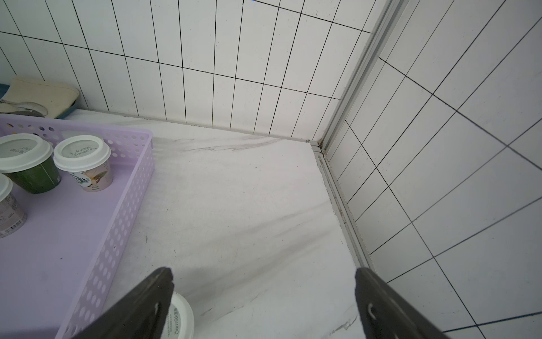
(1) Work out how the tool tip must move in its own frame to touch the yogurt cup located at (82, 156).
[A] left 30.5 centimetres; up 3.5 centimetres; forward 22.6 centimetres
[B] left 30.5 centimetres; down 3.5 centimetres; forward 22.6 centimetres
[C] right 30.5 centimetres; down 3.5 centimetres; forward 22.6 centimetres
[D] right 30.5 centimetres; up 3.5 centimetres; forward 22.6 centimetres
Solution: [B] left 30.5 centimetres; down 3.5 centimetres; forward 22.6 centimetres
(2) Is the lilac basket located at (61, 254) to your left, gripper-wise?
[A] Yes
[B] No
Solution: [A] Yes
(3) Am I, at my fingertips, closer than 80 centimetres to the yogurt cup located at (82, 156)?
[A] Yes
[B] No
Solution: [A] Yes
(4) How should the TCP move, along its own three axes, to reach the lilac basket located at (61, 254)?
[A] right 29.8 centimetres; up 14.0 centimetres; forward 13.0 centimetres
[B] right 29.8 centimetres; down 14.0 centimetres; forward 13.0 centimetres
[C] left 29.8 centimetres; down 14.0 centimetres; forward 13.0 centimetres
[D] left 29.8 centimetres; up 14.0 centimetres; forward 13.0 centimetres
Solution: [C] left 29.8 centimetres; down 14.0 centimetres; forward 13.0 centimetres
